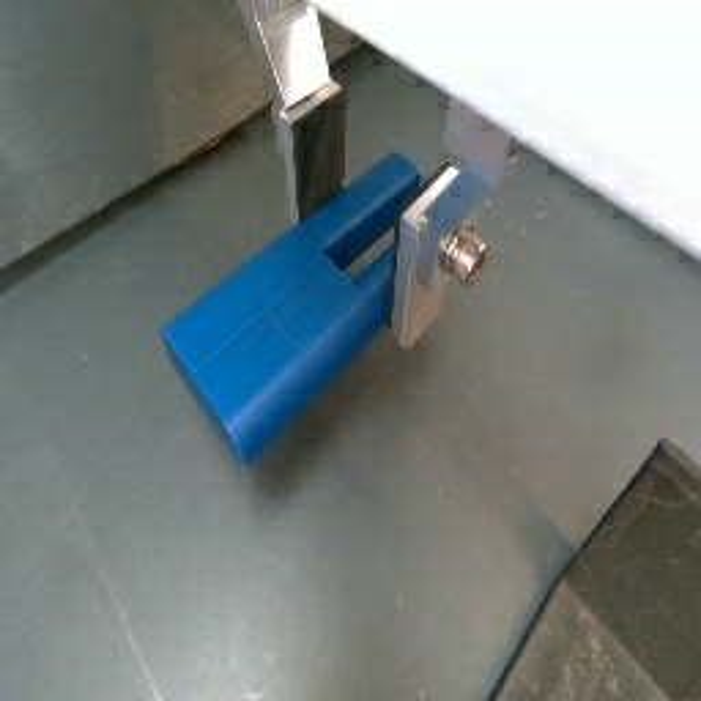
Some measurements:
<question>Determine whether point (x=669, y=264) or point (x=190, y=510) is closer to the camera.</question>
<answer>point (x=190, y=510)</answer>
<question>How far is point (x=45, y=559) from me, looking through this camera, in inches? Just the number.</question>
<answer>5</answer>
<question>Looking at this photo, what's the depth of point (x=258, y=165), in inches? Just the number.</question>
<answer>9</answer>
<question>Depth of point (x=220, y=677) from the viewer, in inches? Just the number.</question>
<answer>5</answer>
<question>What depth would a depth sensor at the camera report for point (x=220, y=653), in inches? Just the number.</question>
<answer>5</answer>
